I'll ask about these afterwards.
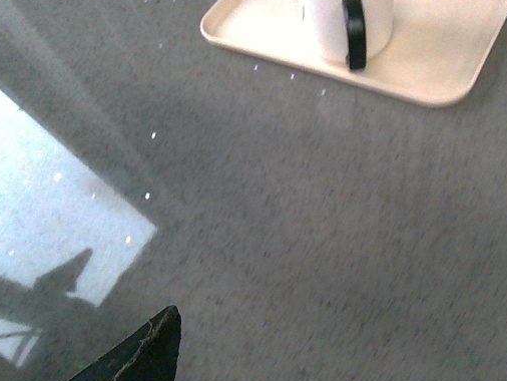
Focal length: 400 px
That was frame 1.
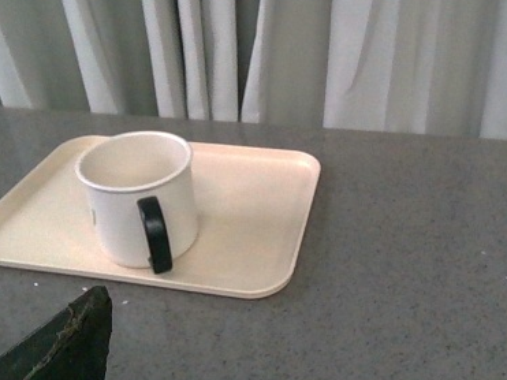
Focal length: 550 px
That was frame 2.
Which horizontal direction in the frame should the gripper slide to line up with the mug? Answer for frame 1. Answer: Right.
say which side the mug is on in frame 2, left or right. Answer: Left.
